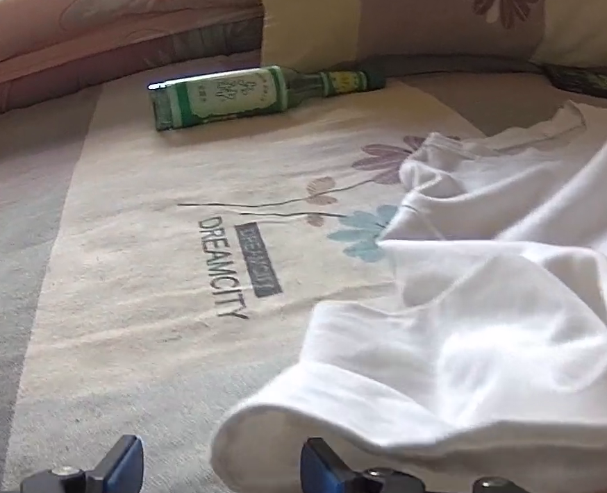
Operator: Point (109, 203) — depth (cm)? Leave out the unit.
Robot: 36.0
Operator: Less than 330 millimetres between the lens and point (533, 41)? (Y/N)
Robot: N
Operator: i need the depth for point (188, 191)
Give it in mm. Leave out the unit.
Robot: 361
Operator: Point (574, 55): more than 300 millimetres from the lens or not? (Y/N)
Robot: Y
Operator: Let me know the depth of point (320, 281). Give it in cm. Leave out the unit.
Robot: 26.4
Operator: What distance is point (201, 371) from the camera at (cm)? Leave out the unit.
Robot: 21.3
